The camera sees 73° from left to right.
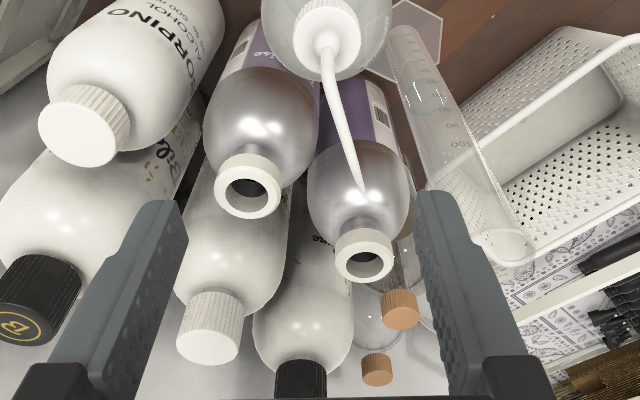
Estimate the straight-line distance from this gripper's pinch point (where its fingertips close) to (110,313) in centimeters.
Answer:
5.7

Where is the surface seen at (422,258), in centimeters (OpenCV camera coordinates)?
(2.7, 1.6, 11.6)

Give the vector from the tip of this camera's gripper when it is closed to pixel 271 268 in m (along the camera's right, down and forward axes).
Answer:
(-0.025, 0.040, 0.154)

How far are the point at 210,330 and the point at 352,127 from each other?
160 millimetres

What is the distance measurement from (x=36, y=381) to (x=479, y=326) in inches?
3.30

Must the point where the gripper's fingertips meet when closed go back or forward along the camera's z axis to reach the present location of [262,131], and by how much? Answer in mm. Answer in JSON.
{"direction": "forward", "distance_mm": 98}

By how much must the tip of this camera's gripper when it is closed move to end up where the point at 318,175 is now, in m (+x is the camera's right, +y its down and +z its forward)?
(0.006, -0.021, 0.149)

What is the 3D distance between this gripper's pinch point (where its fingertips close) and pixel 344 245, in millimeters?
116

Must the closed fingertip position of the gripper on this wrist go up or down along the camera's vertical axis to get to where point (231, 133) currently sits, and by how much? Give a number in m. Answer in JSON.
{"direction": "up", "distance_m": 0.040}

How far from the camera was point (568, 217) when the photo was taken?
1.264 ft

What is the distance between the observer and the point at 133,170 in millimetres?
269

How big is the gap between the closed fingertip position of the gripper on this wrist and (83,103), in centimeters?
12.7

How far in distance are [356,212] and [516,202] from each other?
243 millimetres

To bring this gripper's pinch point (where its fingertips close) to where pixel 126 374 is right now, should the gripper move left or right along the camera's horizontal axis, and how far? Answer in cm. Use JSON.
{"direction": "left", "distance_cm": 3.5}

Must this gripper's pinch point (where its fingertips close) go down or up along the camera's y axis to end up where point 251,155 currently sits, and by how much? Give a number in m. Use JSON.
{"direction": "up", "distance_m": 0.027}

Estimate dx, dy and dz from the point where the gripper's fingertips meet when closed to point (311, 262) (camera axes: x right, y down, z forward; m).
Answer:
(0.000, 0.044, 0.211)

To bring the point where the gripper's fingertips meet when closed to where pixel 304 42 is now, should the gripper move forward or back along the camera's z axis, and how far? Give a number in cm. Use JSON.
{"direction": "forward", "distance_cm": 7.7}

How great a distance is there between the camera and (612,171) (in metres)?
0.38

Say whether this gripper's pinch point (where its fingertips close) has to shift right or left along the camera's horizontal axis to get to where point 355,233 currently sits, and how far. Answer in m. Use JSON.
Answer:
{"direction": "right", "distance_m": 0.027}

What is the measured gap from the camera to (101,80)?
0.21 metres
